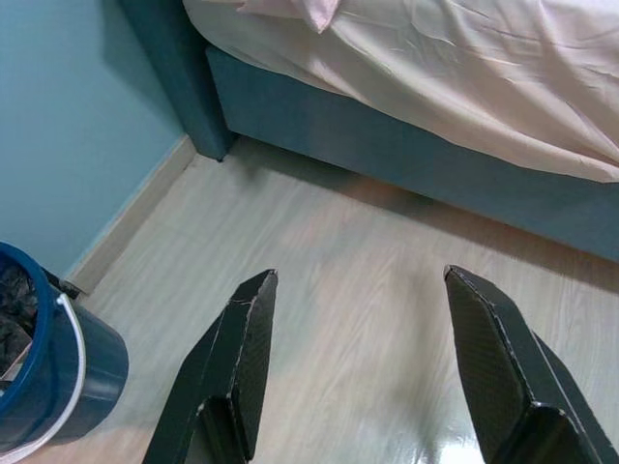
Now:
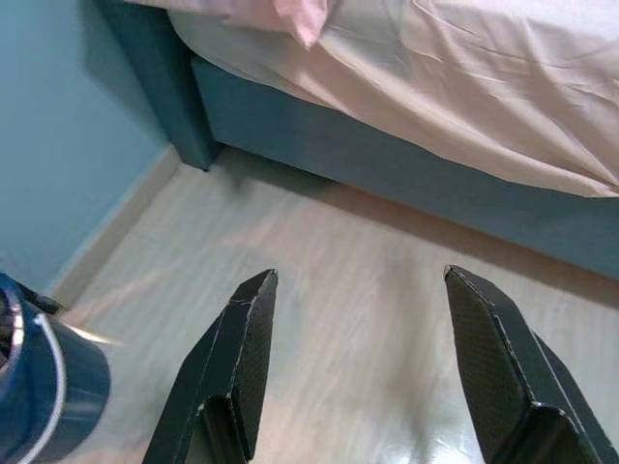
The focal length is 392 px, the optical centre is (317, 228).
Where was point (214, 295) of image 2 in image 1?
[228, 282]
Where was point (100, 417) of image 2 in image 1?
[118, 397]
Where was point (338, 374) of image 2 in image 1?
[349, 360]
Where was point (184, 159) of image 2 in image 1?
[199, 149]
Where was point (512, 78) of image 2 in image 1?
[525, 61]
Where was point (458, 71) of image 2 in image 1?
[471, 54]
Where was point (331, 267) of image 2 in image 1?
[343, 255]
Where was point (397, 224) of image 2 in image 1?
[409, 214]
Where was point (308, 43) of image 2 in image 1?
[319, 27]
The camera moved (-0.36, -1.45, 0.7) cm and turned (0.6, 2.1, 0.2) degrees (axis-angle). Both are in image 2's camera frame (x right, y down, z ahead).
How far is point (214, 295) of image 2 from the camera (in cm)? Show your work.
Match in image 1: (228, 282)
Lens distortion: small
With the camera's turn undone = (228, 282) rotated by (-0.6, -2.1, -0.2) degrees = (213, 287)
Disparity in y = 287 − 295 = -8 px, too small to triangulate
Depth by eye ≈ 76.9 cm
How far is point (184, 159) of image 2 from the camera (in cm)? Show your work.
Match in image 1: (199, 149)
Lens distortion: small
With the camera's turn undone = (199, 149) rotated by (-0.6, -2.1, -0.2) degrees = (183, 153)
Disparity in y = 153 − 159 = -6 px, too small to triangulate
Depth by eye ≈ 90.0 cm
